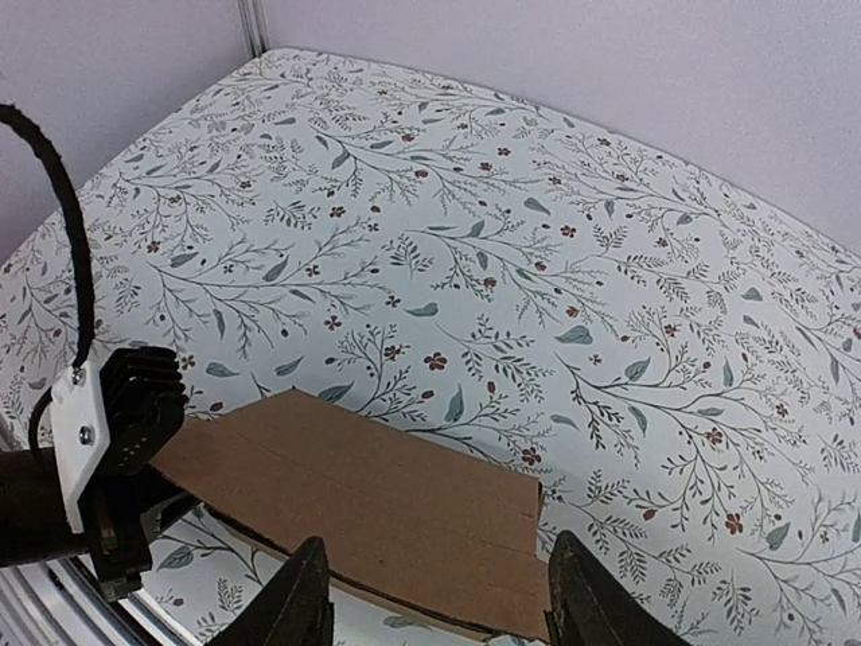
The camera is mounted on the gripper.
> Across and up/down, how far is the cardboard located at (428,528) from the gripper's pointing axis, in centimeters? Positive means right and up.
[-0.3, -7.7]
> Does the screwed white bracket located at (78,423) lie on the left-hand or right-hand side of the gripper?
left
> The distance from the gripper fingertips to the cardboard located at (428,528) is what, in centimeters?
10.5
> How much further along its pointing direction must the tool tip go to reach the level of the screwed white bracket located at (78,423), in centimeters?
4.1
